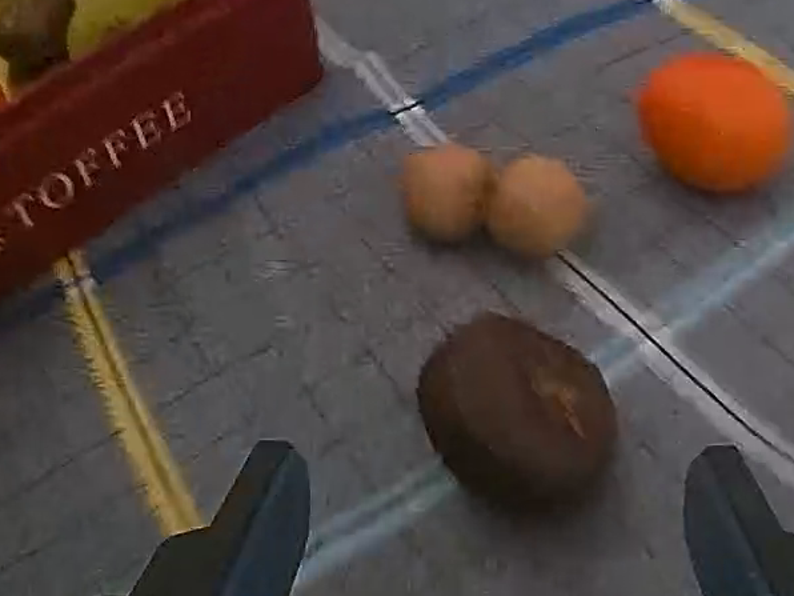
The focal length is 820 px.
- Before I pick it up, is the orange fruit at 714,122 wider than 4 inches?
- No.
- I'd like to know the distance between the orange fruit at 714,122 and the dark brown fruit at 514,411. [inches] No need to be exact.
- 4 inches.
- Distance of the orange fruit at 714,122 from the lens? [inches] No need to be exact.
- 8 inches.
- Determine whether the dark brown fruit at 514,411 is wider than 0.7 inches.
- Yes.
